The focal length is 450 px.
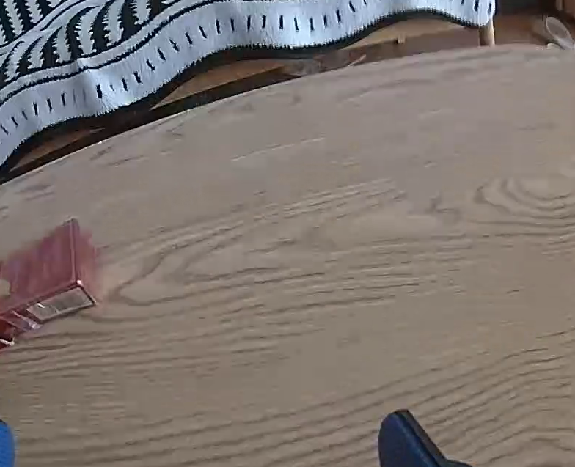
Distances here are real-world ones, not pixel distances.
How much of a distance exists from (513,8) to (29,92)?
1915 millimetres

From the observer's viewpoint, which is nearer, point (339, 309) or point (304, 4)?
point (339, 309)

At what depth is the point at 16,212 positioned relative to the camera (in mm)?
342

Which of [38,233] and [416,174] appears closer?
[416,174]

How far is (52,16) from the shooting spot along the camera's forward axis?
1099mm

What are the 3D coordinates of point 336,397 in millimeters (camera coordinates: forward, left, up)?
(169, -21, -64)

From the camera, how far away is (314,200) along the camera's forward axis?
0.852 ft

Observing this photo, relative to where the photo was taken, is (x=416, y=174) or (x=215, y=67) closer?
(x=416, y=174)

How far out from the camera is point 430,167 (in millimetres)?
262

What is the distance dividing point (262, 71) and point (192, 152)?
1.955 ft

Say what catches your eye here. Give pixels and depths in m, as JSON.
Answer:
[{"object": "red packet", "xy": [42, 276], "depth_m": 0.228}]

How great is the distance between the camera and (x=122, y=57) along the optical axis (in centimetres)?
78.9

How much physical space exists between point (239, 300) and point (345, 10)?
78.3cm

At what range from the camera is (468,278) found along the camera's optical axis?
199 millimetres

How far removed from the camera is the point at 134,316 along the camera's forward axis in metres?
0.22

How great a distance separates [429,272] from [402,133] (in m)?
0.12

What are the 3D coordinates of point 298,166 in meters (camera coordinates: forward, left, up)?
(0.289, -0.008, 0.043)

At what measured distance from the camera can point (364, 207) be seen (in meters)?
0.25
